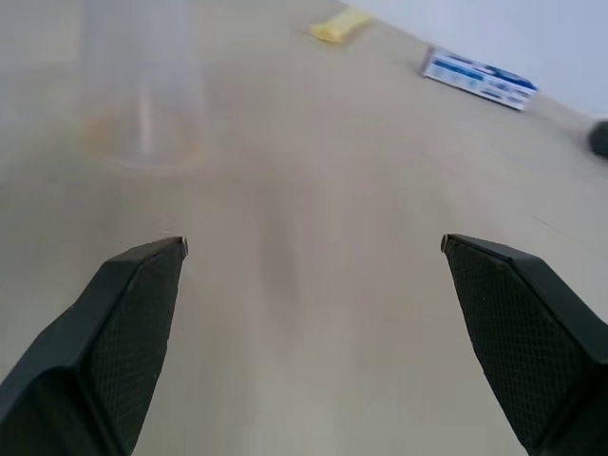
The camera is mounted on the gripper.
ok so the surface at column 494, row 74 and the surface at column 514, row 263, which one is further away from the camera in this shot
surface at column 494, row 74
ok so the surface at column 328, row 49 and the surface at column 484, row 245, which one is further away from the camera in this shot
surface at column 328, row 49
ok so the surface at column 501, row 85 and the surface at column 506, row 352, which one is further away from the camera in this shot
surface at column 501, row 85
Measure the surface at column 480, row 85 to the surface at column 514, row 263, straight line. (Unit: cm) Just the number.
54.5
Depth estimate for the surface at column 480, row 85, please. (Unit: cm) Just the number.
52.8
How distant is the surface at column 328, row 49 from the surface at column 484, row 245? (Unit: cm) Just the number.
49.2
What's the length of the vector from the surface at column 501, row 85 to the surface at column 494, row 74? (Unit: cm) Just the number.
1.9
